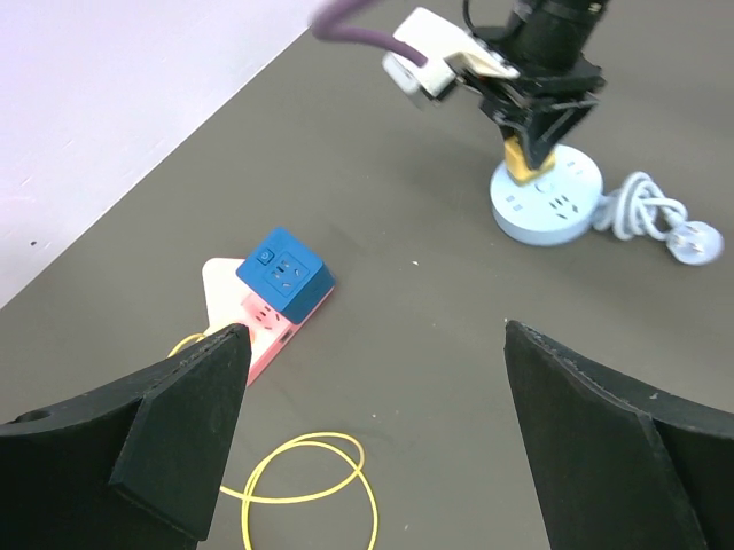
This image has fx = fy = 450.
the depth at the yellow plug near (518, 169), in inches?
16.3
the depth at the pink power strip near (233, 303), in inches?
17.6
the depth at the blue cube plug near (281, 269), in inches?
15.5
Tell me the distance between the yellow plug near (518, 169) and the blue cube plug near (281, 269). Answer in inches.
9.3
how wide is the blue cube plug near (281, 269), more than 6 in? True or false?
false
